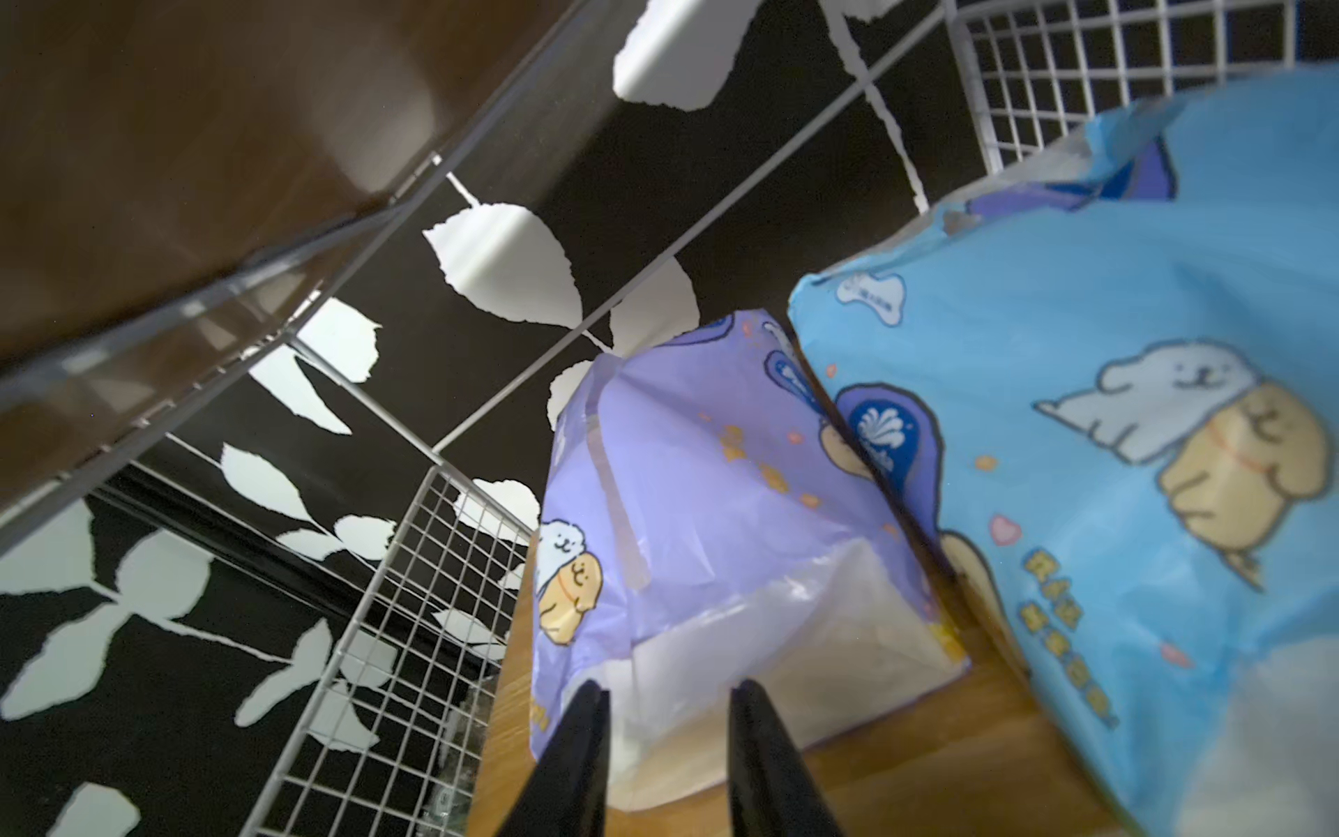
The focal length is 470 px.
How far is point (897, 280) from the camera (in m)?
0.114
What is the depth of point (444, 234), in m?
0.295
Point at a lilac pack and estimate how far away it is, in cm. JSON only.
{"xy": [727, 562], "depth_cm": 10.3}
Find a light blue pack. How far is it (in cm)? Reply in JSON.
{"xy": [1076, 356], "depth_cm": 8.0}
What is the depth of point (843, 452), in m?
0.118
